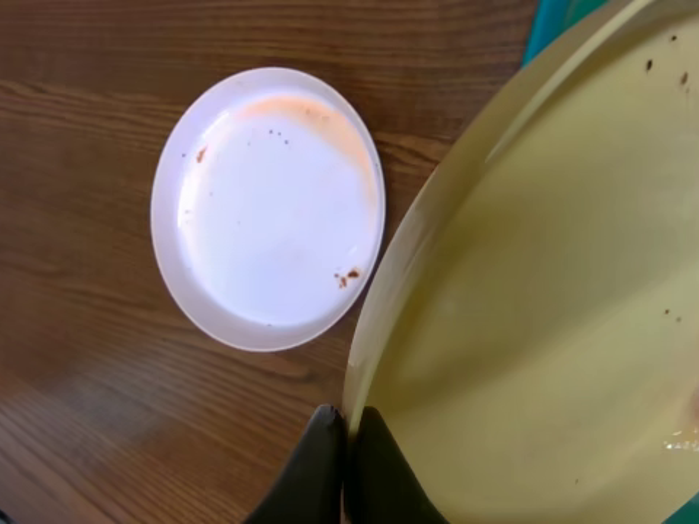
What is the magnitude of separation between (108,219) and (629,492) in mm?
403

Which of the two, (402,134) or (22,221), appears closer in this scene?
(402,134)

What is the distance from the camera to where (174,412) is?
37.0cm

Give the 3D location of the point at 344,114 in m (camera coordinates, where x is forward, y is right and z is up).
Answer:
(0.288, -0.003, 0.090)

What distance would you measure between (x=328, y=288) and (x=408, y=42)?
0.522 ft

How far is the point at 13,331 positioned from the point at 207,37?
13.52 inches

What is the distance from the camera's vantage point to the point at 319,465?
6.9 cm

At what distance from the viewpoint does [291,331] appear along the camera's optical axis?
0.312m

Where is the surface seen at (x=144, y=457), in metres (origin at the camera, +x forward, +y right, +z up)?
(0.385, -0.168, -0.161)

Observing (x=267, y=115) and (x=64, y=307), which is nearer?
(x=267, y=115)

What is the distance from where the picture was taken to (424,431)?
116mm

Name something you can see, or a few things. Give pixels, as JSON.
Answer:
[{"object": "pale yellow-green round plate", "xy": [578, 291]}]

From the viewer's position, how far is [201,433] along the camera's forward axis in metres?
0.358

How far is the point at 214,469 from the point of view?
35.3 centimetres

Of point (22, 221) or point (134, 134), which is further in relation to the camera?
point (22, 221)

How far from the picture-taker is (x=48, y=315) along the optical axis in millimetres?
437

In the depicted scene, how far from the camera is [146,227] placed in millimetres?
381

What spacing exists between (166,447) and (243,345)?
0.133 metres
